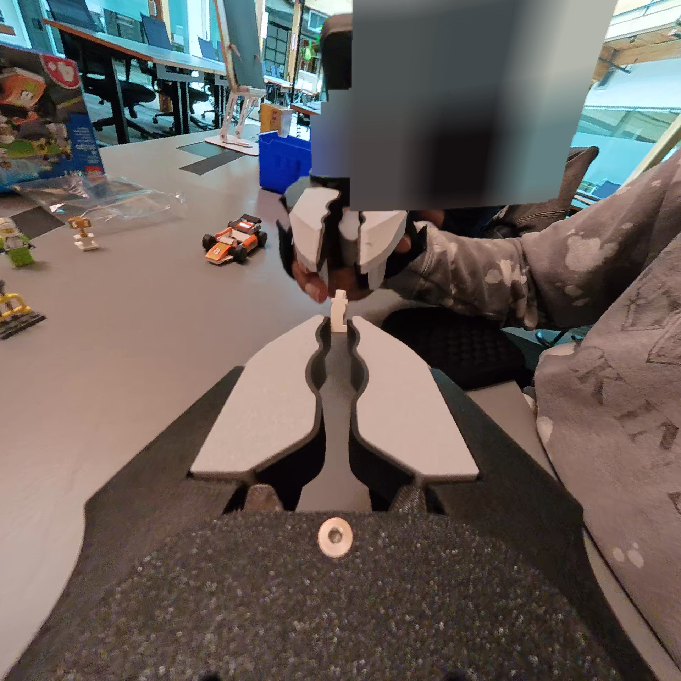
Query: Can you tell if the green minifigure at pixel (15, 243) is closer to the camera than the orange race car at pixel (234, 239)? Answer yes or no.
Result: yes
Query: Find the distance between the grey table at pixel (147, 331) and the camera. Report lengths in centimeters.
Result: Somewhere near 26 centimeters.
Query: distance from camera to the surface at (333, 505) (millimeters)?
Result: I'd estimate 189 millimeters.
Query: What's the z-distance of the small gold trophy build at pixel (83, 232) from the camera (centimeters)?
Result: 31 centimeters or so.
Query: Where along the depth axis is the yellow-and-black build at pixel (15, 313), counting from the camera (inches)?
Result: About 9 inches from the camera.
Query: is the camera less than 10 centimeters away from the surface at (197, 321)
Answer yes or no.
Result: no
